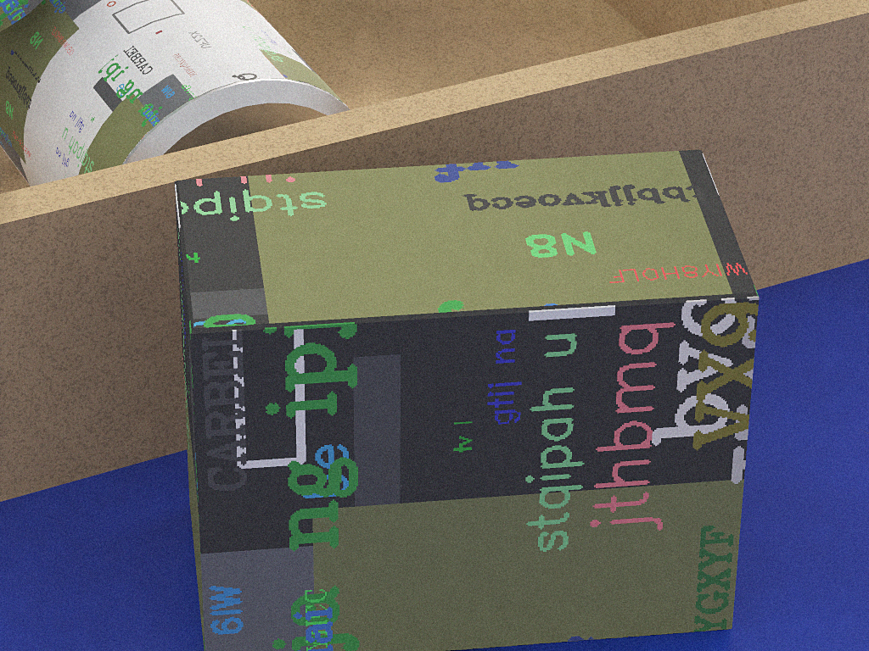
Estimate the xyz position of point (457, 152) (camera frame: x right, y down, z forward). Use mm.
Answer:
(6, -41, 712)

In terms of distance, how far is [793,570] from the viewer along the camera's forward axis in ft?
2.245

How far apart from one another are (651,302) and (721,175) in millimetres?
146

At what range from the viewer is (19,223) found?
666 mm

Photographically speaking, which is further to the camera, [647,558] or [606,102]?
[606,102]

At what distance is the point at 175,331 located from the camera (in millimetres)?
701

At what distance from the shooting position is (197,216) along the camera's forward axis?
639 millimetres

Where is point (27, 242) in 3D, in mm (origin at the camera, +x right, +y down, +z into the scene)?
(-90, -19, 669)

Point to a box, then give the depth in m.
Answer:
(464, 403), 0.622 m

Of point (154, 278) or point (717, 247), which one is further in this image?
point (154, 278)

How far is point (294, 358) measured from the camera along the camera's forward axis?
2.003ft

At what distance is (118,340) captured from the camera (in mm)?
695

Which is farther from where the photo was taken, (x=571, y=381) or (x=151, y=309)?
(x=151, y=309)

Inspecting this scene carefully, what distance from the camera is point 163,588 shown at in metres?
0.677

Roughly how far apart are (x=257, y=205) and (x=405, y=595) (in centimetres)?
9.0

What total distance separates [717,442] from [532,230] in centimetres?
5.9

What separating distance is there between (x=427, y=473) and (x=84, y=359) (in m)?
0.103

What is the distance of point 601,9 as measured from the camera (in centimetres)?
90.1
